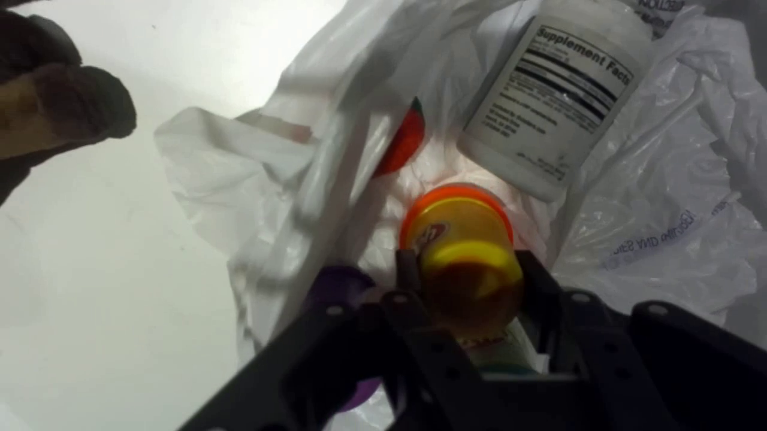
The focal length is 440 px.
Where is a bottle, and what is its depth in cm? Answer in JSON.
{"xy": [557, 98], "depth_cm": 14.9}
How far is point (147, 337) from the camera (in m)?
0.242
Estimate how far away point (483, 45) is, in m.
0.176
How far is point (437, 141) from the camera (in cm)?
19.2
